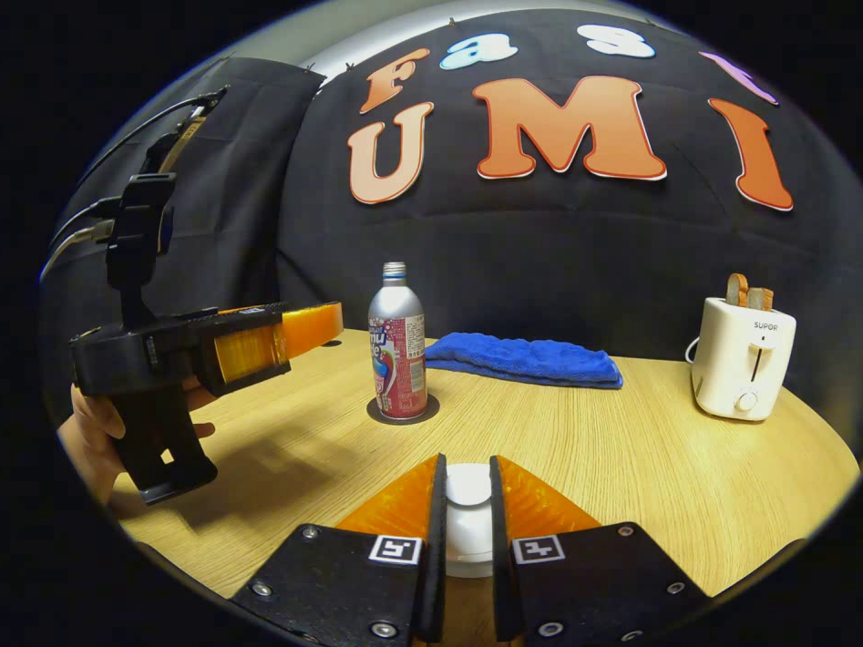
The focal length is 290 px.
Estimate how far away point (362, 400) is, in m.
0.392
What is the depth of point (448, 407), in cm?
38.1
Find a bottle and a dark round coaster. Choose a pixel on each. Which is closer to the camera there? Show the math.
Bottle: pixel (395, 308), depth ≈ 30.4 cm
Dark round coaster: pixel (431, 411), depth ≈ 36.8 cm
Comparison: 30.4 < 36.8
Closer: bottle
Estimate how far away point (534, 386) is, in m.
0.442
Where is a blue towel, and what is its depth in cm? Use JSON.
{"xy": [545, 363], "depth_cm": 46.8}
